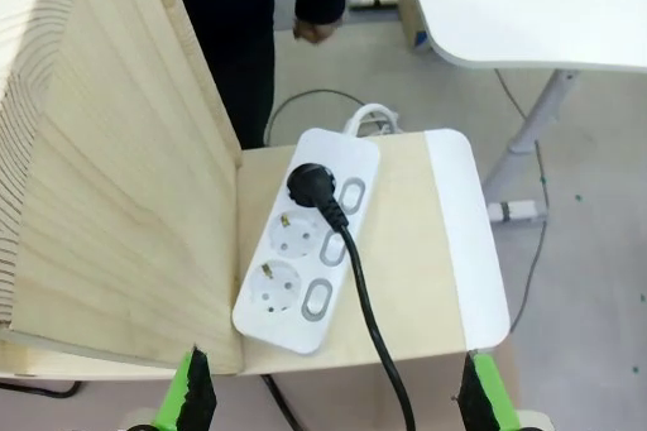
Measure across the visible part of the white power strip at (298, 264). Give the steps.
True size: about 17.4 cm
Edge pixels: (272, 343), (342, 134)
Size in pixels = sqrt((342 - 272)^2 + (343 - 134)^2) = 220 px
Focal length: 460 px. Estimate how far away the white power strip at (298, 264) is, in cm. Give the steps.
Depth = focal length * true size / size in pixels = 460 * 17.4 / 220 = 36.4 cm
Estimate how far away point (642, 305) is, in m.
1.25
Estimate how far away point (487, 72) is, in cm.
155.1
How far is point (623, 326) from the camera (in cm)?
123.1
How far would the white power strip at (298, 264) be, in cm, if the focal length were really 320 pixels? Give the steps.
Depth = focal length * true size / size in pixels = 320 * 17.4 / 220 = 25.3 cm
